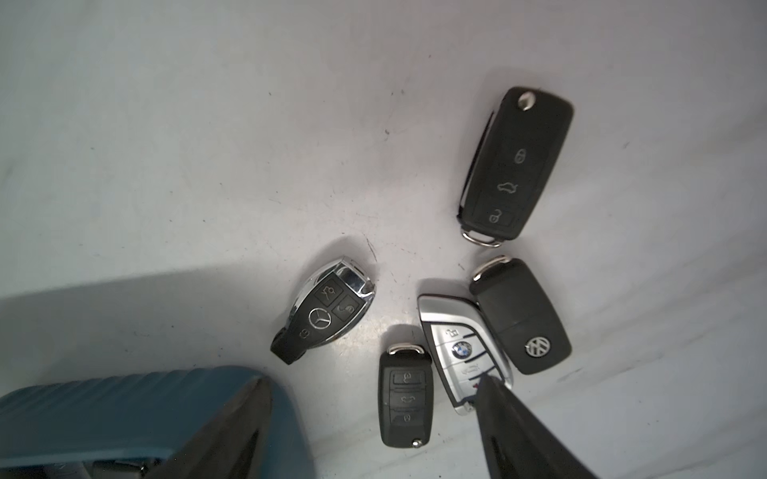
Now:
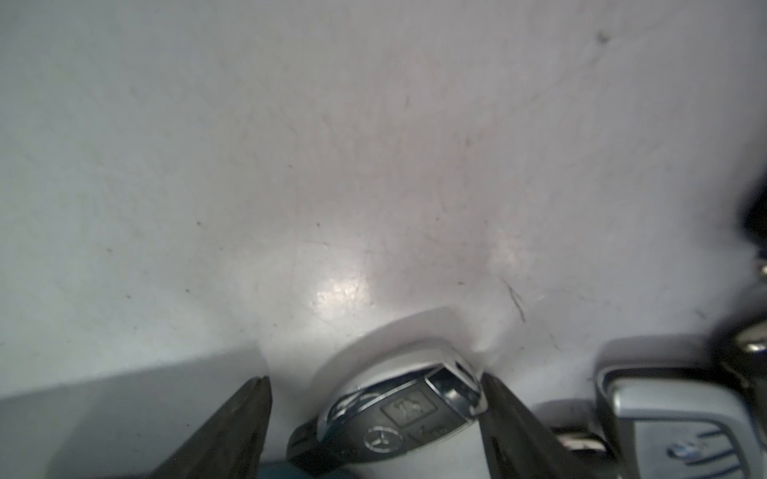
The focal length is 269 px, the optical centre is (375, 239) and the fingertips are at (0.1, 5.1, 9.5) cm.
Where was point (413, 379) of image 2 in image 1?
[330, 272]
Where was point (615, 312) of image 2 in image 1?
[421, 261]
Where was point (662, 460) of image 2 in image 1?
[451, 356]
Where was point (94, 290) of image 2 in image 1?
[153, 215]
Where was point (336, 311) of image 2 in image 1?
[280, 243]
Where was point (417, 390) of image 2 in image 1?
[332, 280]
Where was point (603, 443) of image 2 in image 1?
[423, 348]
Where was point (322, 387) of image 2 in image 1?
[278, 304]
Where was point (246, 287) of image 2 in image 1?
[235, 222]
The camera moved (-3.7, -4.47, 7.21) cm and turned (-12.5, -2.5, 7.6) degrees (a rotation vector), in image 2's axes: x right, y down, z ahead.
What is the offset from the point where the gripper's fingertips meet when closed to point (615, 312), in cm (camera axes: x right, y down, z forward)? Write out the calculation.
Match in image 1: (421, 261)
Lens distortion: small
Without the rotation = (421, 261) rotated by (12.5, 2.5, -7.6) degrees = (432, 195)
Shift in x = 432 - 615 = -183 px
Pixels from centre = 432 - 375 = 57 px
Depth = (focal length · move right - pixels from centre · move ahead) / shift = (269 · (-3.7) - 57 · 7.21) / (-183) = (-995.3 - 410.97) / (-183) = -1406.27 / (-183) = 7.7 cm
Right of the camera = (x - centre x) · depth / focal length = (615 - 375) · 7.7 / 269 = 6.9 cm
Down from the camera = (y - centre y) · depth / focal length = (312 - 239) · 7.7 / 269 = 2.1 cm
Offset = (right, down, depth) - fingertips = (6.9, 2.1, 7.7) - (0.1, 5.1, 9.5) = (6.8, -3.0, -1.8) cm
Between the fingers? no
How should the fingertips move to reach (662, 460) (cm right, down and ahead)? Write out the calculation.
Match in image 1: (451, 356)
Lens distortion: small
Without the rotation = (451, 356) rotated by (12.5, 2.5, -7.6) degrees = (469, 282)
Shift in x = 469 - 662 = -193 px
Pixels from centre = 469 - 375 = 94 px
Depth = (focal length · move right - pixels from centre · move ahead) / shift = (269 · (-3.7) - 94 · 7.21) / (-193) = (-995.3 - 677.74) / (-193) = -1673.04 / (-193) = 8.7 cm
Right of the camera ≈ 9.4 cm
Down from the camera ≈ 6.7 cm
Offset = (right, down, depth) - fingertips = (9.4, 6.7, 8.7) - (0.1, 5.1, 9.5) = (9.3, 1.6, -0.8) cm
Between the fingers? no
